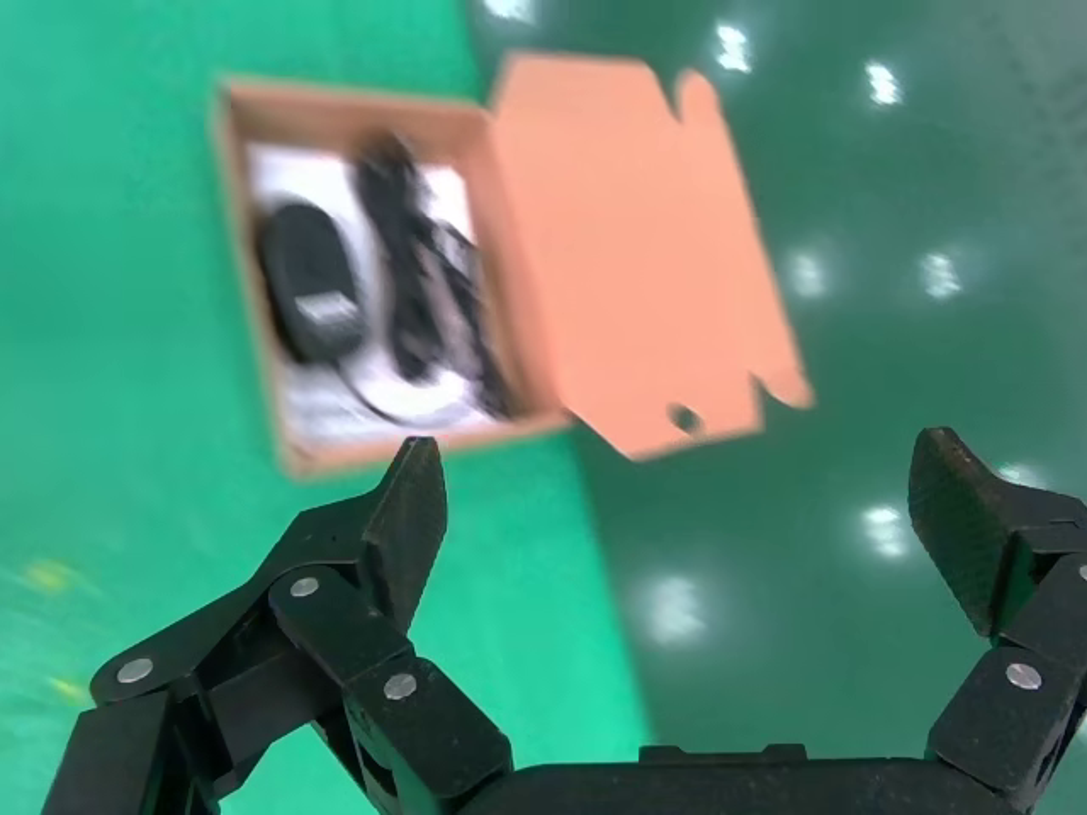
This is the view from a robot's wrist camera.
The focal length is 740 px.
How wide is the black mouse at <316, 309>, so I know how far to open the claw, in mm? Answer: The black mouse at <316, 309>: about 53 mm.
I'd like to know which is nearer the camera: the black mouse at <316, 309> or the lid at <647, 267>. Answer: The black mouse is closer.
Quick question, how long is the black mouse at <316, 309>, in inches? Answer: Somewhere around 4.2 in.
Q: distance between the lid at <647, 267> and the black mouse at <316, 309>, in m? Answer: About 0.243 m apart.
